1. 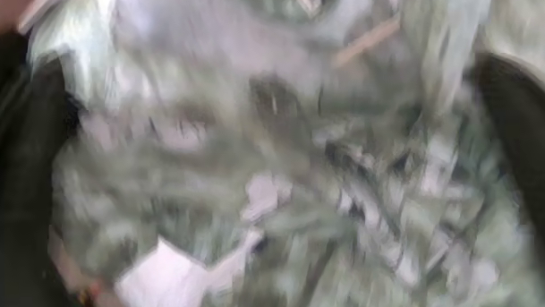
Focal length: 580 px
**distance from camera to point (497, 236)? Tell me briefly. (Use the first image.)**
Looks like 475 millimeters.

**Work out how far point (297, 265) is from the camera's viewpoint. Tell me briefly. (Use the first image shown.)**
It's 545 millimeters away.

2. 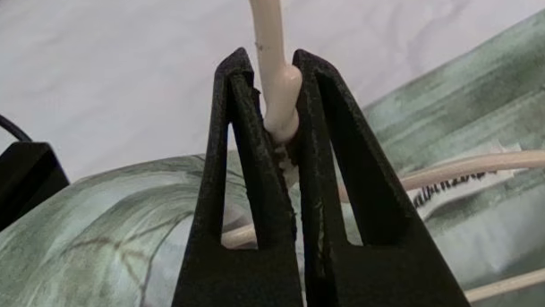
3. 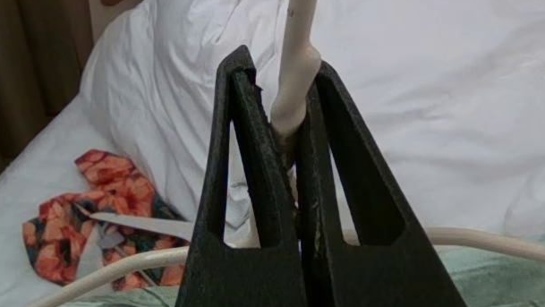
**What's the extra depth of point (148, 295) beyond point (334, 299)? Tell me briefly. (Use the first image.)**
Approximately 97 millimeters.

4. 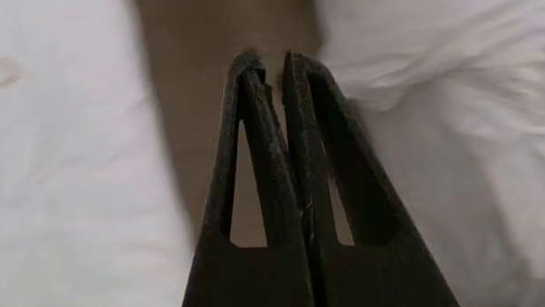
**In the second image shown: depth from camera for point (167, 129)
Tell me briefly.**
It's about 593 millimeters away.

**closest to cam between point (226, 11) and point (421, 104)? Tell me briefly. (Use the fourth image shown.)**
Should be point (421, 104).

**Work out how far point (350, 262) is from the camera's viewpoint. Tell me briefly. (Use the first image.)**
Approximately 524 millimeters.

